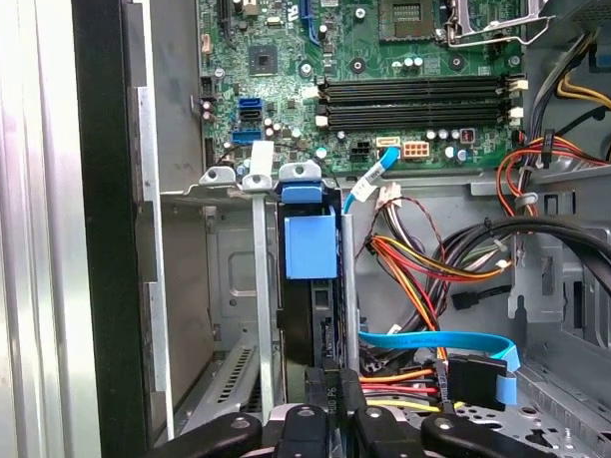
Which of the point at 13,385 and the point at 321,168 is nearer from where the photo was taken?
the point at 321,168

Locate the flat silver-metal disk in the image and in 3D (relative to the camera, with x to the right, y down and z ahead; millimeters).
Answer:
[297,318], at (-4, 39, 170)

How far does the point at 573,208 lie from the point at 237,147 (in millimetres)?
232

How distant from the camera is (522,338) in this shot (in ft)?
1.032

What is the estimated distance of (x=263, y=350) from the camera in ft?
0.557

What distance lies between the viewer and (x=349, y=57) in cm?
30.0

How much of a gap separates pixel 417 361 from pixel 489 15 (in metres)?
0.260

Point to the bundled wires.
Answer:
[429,273]

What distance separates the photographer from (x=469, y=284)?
318 millimetres

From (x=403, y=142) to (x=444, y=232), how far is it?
79 mm

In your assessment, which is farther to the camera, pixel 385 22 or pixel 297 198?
pixel 385 22

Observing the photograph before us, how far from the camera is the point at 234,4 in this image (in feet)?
0.966

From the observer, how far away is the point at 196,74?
29.6 cm

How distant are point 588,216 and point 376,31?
194 millimetres

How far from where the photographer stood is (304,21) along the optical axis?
0.300 meters

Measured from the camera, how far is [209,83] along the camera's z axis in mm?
298

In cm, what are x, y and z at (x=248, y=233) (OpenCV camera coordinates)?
(-4.6, 0.4, 32.0)

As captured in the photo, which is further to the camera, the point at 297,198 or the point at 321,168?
the point at 321,168

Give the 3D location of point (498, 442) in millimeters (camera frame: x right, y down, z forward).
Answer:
(48, 53, 97)
